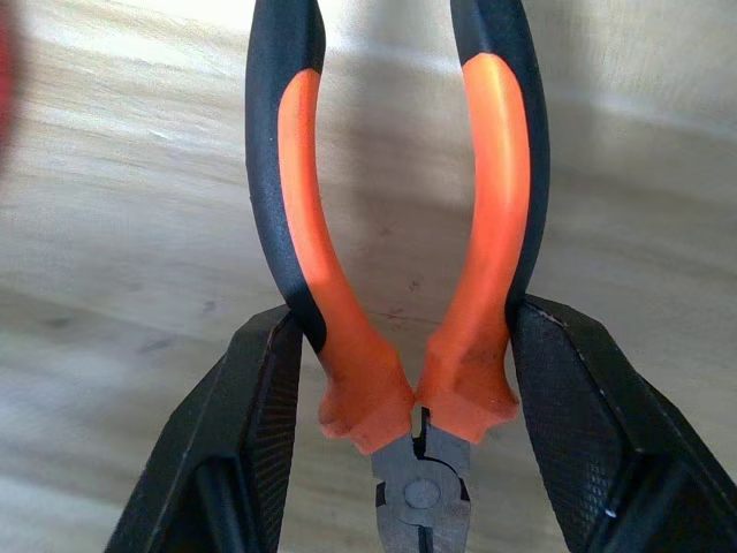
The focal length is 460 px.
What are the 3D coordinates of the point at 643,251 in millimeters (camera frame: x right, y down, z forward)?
(69, -5, 113)

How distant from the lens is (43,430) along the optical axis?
13.7 cm

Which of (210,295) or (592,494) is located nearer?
(592,494)

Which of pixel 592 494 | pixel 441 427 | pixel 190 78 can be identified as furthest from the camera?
pixel 190 78

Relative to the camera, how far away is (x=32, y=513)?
0.465 feet

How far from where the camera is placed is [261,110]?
0.253 ft

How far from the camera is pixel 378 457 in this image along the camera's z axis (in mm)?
95

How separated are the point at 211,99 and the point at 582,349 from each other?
0.10m

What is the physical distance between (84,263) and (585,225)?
0.443 feet

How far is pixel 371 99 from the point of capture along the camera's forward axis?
11.4 centimetres

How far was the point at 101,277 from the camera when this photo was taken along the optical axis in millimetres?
127

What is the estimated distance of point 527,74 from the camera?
3.09 inches

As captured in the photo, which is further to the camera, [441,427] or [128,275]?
[128,275]

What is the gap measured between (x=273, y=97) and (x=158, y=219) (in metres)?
0.06

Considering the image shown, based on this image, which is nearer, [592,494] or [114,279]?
[592,494]

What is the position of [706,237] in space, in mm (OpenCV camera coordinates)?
(84, -8, 112)

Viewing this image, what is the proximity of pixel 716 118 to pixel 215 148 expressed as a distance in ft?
0.40

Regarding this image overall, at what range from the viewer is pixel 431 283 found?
11.9 cm

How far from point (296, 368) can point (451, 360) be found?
3.1 centimetres

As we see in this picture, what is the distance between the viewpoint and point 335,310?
0.09 metres

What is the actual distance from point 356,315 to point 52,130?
0.10 metres

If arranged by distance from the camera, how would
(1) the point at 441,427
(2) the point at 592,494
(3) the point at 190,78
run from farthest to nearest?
(3) the point at 190,78
(1) the point at 441,427
(2) the point at 592,494

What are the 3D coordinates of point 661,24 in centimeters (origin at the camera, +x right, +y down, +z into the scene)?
(6.8, -5.7, 10.5)
